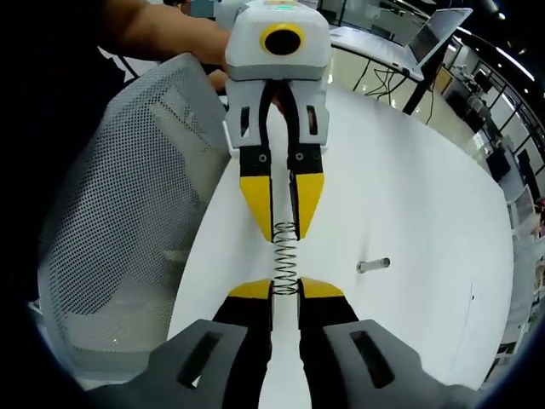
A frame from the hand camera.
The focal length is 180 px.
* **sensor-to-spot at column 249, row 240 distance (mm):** 220
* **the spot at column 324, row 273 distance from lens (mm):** 208
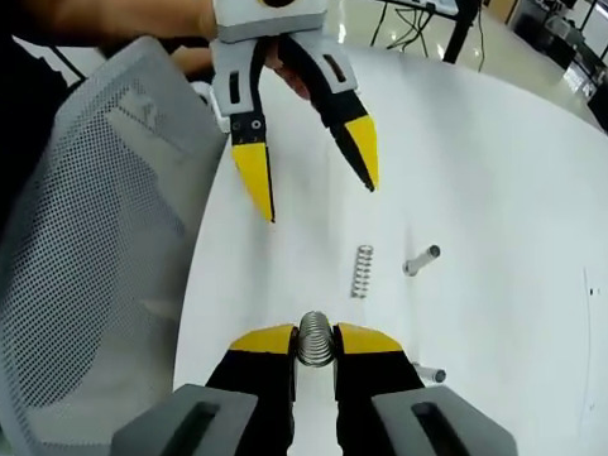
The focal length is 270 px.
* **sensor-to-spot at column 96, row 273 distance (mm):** 189
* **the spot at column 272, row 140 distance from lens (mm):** 323
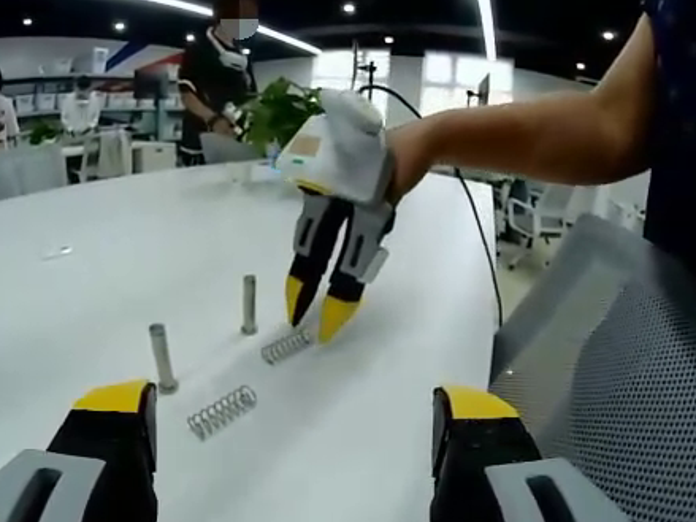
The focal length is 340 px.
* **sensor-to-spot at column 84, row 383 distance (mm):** 190
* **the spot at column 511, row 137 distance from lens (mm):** 268
